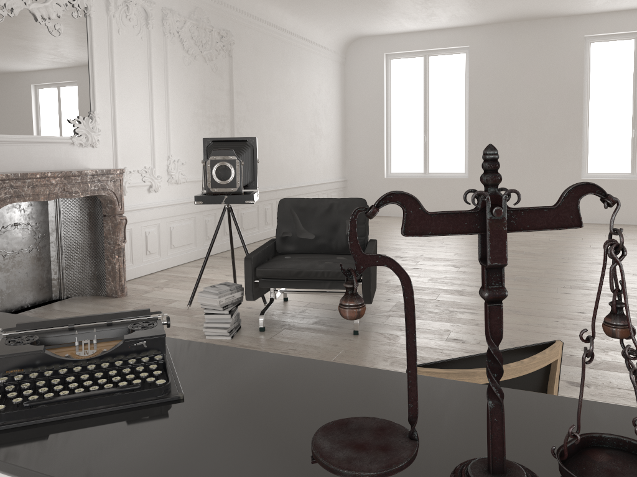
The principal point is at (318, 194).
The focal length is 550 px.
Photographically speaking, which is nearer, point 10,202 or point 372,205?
point 372,205

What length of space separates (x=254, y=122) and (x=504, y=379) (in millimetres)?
7234

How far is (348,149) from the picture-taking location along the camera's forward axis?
1204 centimetres

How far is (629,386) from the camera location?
124 inches

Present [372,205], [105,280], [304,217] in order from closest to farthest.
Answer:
[372,205]
[304,217]
[105,280]

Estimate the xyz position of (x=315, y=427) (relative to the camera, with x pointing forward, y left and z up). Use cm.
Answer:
(95, 1, -40)

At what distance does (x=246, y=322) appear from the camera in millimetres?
4473

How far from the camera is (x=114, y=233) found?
5.24 m

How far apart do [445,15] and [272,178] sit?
4334mm

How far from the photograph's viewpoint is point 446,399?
106cm

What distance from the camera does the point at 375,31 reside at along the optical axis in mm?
11196

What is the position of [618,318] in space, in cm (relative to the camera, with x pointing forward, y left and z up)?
(75, -41, -17)

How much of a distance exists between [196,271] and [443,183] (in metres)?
6.36

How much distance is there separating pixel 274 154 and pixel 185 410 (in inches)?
320

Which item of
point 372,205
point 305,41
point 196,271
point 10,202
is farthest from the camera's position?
point 305,41

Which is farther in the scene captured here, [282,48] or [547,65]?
[547,65]

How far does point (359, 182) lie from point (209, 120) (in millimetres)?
5247

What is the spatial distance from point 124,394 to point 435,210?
421 inches

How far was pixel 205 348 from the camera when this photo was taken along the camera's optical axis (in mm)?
1355

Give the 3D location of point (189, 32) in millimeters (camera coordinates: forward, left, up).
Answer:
(6941, 1629, 2048)

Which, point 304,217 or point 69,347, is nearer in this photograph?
point 69,347

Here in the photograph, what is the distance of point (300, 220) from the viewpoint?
486 cm

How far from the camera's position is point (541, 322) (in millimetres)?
4367
